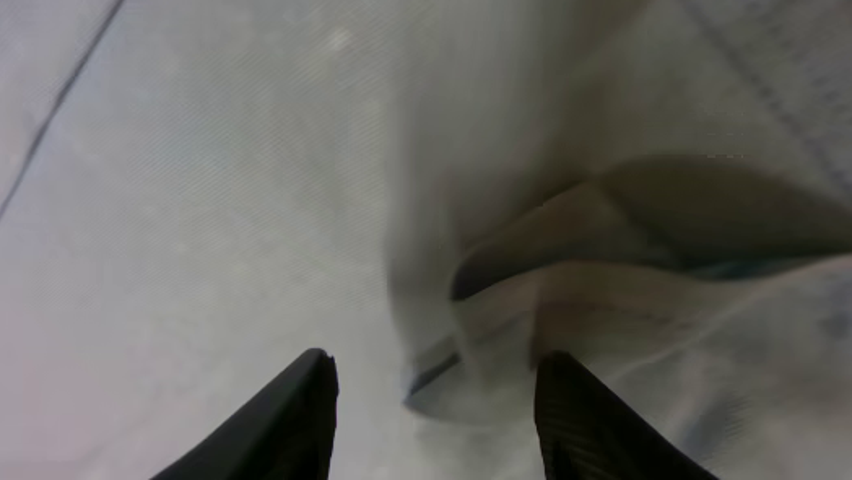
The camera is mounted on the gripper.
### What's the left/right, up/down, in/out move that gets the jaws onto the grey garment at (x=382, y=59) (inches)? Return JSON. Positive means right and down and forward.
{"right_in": -0.4, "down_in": -2.0, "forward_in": 1.3}

